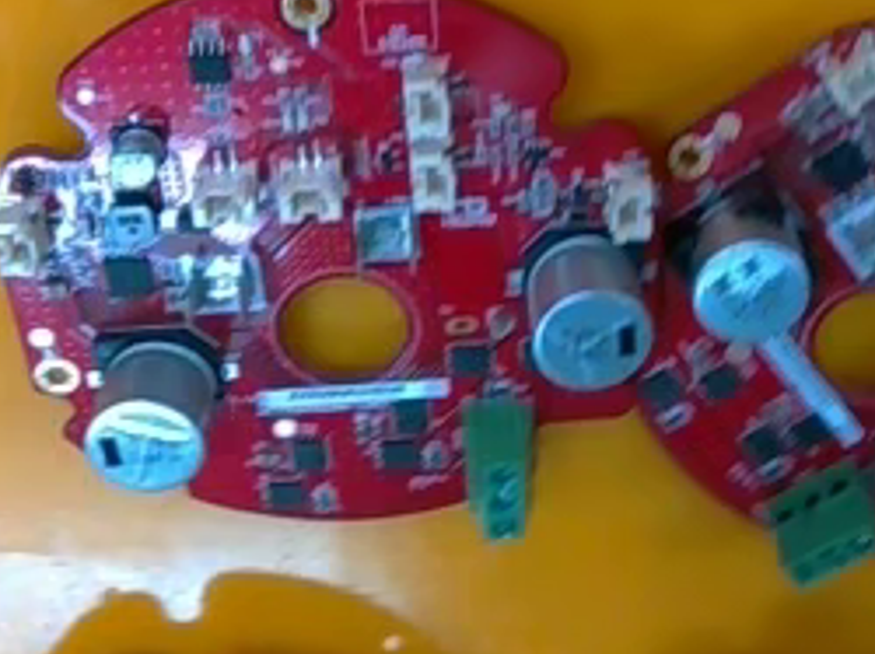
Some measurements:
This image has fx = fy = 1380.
check: width of the green connector at (x=820, y=522) < 3cm? Write 1 for yes and 0 for no.
1
The green connector at (x=820, y=522) is how far from the camera, in cm? Tell me briefly.
Along the camera's viewing axis, the green connector at (x=820, y=522) is 21cm out.
